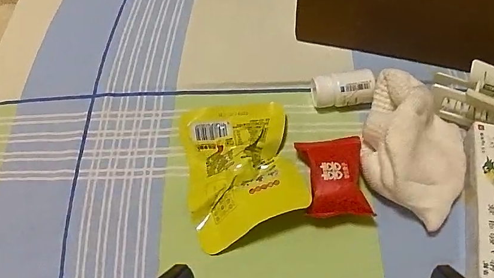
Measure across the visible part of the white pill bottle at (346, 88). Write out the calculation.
Real size: about 4.9 cm
Opposite edges: (311, 94), (374, 85)
Size in pixels = sqrt((374 - 311)^2 + (94 - 85)^2) = 64 px
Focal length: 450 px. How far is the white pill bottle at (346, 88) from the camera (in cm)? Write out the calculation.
Depth = focal length * real size / size in pixels = 450 * 4.9 / 64 = 34.5 cm
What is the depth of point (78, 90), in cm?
33.9
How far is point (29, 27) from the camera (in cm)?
36.9
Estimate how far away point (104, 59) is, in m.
0.36
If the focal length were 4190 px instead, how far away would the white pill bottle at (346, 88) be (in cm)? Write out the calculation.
Depth = focal length * real size / size in pixels = 4190 * 4.9 / 64 = 320.8 cm
